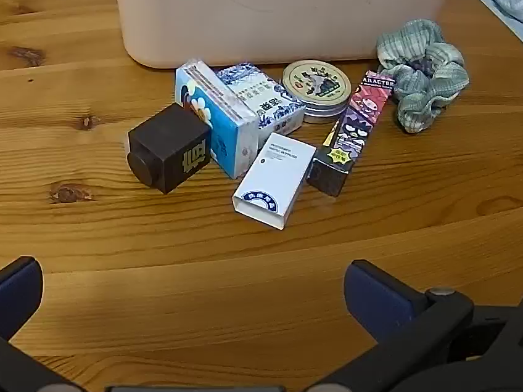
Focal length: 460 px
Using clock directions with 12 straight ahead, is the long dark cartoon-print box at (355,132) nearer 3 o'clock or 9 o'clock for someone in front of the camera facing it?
9 o'clock
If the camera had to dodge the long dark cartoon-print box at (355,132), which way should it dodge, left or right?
Left
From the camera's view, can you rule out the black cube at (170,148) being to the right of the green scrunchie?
Yes
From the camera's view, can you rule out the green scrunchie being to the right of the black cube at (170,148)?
No
